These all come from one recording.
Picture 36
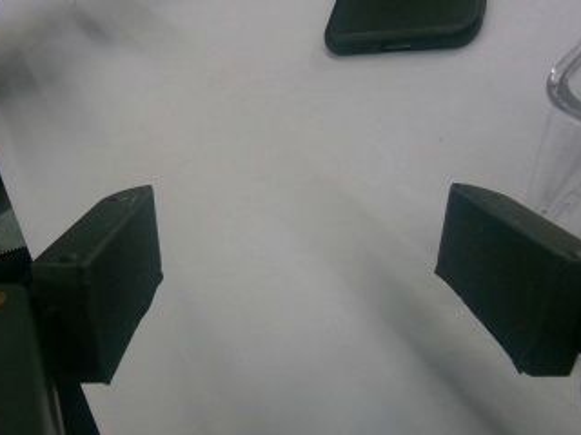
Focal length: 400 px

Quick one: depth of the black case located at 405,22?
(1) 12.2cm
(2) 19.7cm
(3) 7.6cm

(2)

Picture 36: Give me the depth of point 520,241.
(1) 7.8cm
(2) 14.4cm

(1)

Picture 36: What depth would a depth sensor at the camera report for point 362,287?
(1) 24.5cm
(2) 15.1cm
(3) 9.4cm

(2)

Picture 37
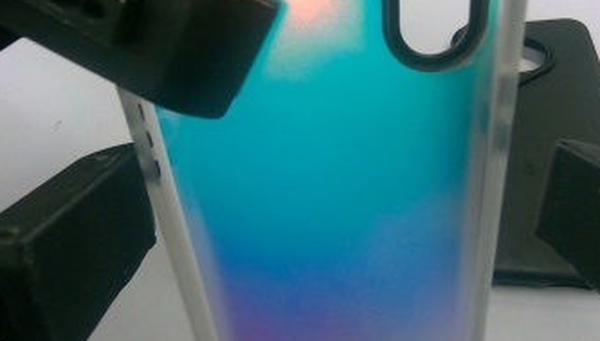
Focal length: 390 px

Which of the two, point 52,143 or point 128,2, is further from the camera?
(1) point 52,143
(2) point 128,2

(1)

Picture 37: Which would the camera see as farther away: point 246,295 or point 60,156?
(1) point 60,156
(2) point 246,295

(1)

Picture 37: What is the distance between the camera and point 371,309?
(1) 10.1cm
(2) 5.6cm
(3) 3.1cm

(1)

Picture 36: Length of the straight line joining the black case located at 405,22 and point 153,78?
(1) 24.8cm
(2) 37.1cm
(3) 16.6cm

(3)

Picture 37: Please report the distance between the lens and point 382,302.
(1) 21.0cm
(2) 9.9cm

(2)

